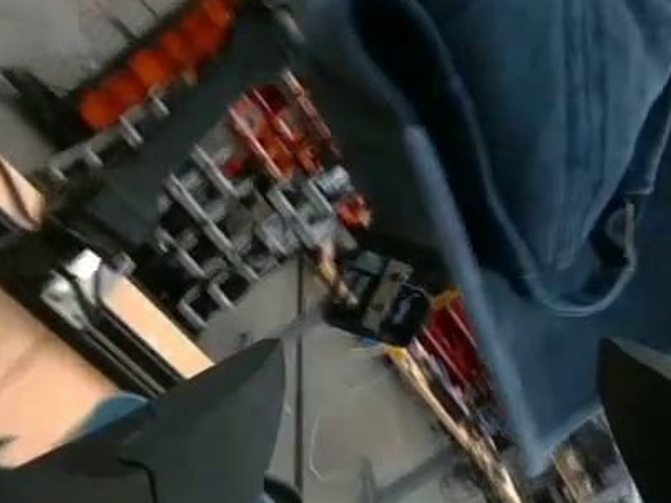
How far apart, point to point, are pixel (97, 15) and the lifted hat at (567, 148), in feet? Roughly is fine. Reply in plain English.
Somewhere around 11 feet.
How far apart, point to point, are pixel (17, 155) and pixel (284, 165), in feet? Roughly is fine. Reply in plain English.
Somewhere around 4 feet.
How far apart, point to point, are pixel (319, 228) and pixel (560, 208), in feet? Roughly is fine. Reply in plain English.
Somewhere around 8 feet.
Let me know how far beyond pixel (560, 208) pixel (284, 165) sits along the viewing direction. Report lengths in feet. Roughly is fine. Reply in plain English.
7 feet more distance.
